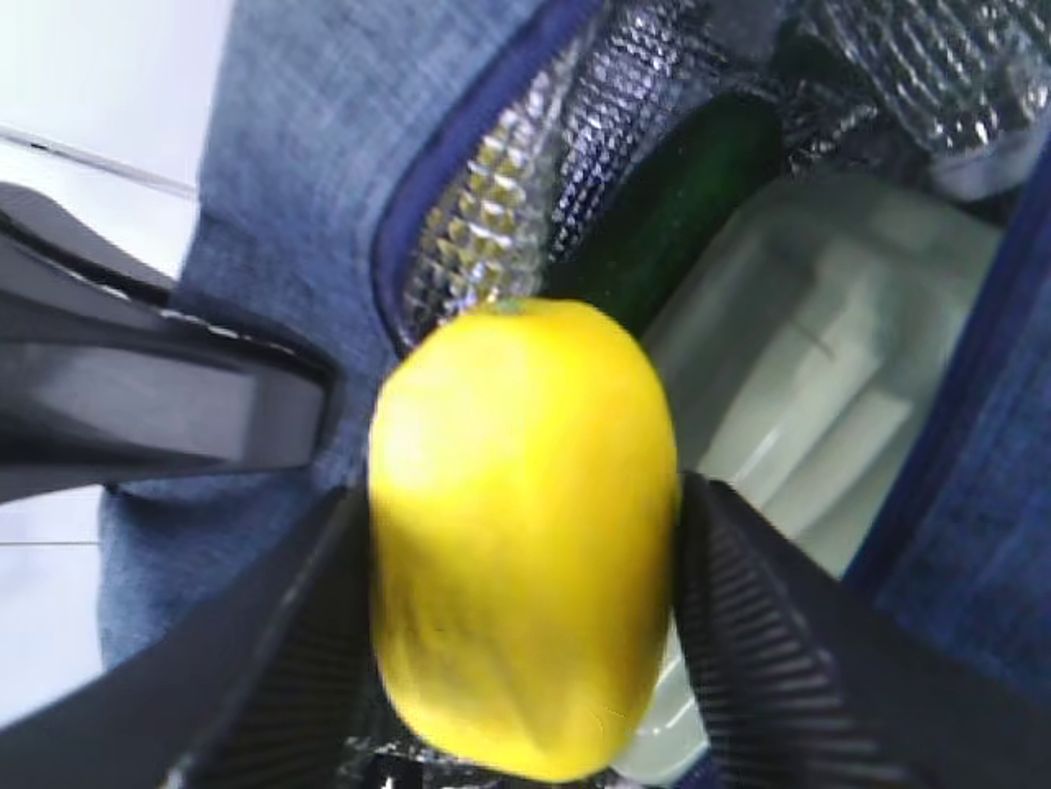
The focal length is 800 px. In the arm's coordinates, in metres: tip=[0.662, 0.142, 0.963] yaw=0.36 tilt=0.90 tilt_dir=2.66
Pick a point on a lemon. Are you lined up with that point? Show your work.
Lemon: at (523, 533)
Where the gripper would land if lowered vertically: (521, 534)
Gap right in the picture: about 0.013 m
Gap up in the picture: about 0.000 m
Picture right, in the arm's axes = (cos(yaw), sin(yaw)) = (cos(0.36), sin(0.36)) = (0.936, 0.352)
Picture up, in the arm's axes = (-sin(yaw), cos(yaw)) = (-0.352, 0.936)
Move = gap right * picture right + gap up * picture up = 0.013 * (0.936, 0.352) + 0.000 * (-0.352, 0.936) = (0.012, 0.005) m
New position = tip + move = (0.662, 0.142) + (0.012, 0.005) = (0.674, 0.147) m
Distance to move = sqrt(0.012^2 + 0.005^2) = 0.013 m
Lined up (within 0.02 m)? 0.013 < 0.02, so yes
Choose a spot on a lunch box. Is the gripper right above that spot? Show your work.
Lunch box: at (805, 396)
Where the gripper would land if lowered vertically: (521, 534)
Gap right in the picture: about 0.020 m
Gap up in the picture: about 0.028 m
Picture right, in the arm's axes = (cos(yaw), sin(yaw)) = (cos(0.36), sin(0.36)) = (0.936, 0.352)
Picture up, in the arm's axes = (-sin(yaw), cos(yaw)) = (-0.352, 0.936)
Move = gap right * picture right + gap up * picture up = 0.020 * (0.936, 0.352) + 0.028 * (-0.352, 0.936) = (0.009, 0.033) m
New position = tip + move = (0.662, 0.142) + (0.009, 0.033) = (0.671, 0.175) m
Distance to move = sqrt(0.009^2 + 0.033^2) = 0.034 m
Lined up (within 0.02 m)? 0.034 >= 0.02, so no
